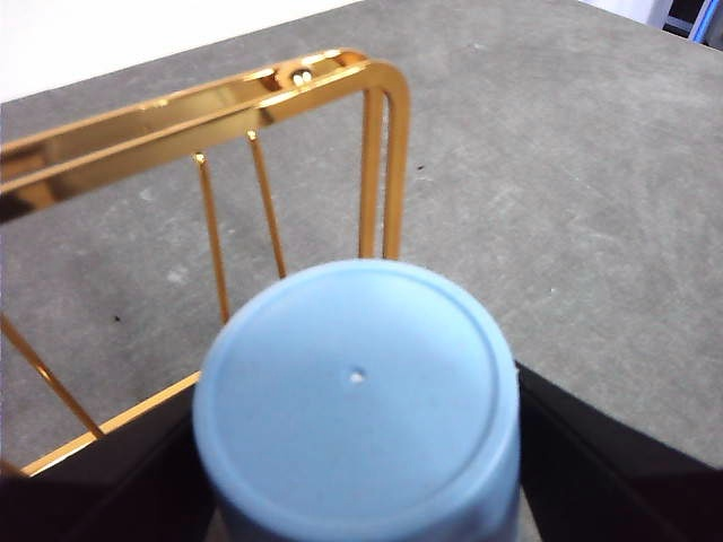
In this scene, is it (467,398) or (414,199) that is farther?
(414,199)

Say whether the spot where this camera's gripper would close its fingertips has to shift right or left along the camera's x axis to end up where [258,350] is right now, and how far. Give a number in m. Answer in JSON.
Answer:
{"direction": "left", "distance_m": 0.020}

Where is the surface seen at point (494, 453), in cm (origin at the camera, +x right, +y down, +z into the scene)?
(1.9, 2.7, 7.7)

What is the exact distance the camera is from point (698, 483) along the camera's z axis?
65 mm

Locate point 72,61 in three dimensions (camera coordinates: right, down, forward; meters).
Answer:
(-0.268, -0.190, 0.464)

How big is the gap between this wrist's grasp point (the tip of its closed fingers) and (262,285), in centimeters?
18.5

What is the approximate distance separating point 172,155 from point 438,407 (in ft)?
0.25

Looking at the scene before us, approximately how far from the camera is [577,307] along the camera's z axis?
29.7 cm

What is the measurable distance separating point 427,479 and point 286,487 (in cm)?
2.1

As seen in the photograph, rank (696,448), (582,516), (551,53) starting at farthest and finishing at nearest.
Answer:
1. (551,53)
2. (696,448)
3. (582,516)

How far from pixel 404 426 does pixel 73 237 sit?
1.054 ft

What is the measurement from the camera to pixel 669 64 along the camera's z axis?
20.09 inches

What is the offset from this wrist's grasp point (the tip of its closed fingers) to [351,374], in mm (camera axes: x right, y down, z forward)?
(-3, -10, -47)

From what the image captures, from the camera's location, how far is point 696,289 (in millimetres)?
308

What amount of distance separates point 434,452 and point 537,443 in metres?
0.04

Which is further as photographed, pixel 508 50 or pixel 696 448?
pixel 508 50

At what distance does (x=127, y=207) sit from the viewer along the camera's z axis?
0.35 meters

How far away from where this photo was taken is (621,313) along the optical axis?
29.5 cm

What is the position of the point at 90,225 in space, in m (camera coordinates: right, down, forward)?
(-0.184, -0.031, 0.339)

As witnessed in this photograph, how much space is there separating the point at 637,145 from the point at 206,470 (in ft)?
1.41

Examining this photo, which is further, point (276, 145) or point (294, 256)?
point (276, 145)

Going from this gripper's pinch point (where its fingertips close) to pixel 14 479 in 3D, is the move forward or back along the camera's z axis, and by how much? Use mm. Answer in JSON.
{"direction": "forward", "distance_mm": 59}

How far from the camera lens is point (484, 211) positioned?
13.92 inches

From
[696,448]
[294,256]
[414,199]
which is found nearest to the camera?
[696,448]

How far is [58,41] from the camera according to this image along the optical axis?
1.465 feet

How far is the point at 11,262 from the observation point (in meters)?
0.32

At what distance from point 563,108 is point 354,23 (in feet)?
0.84
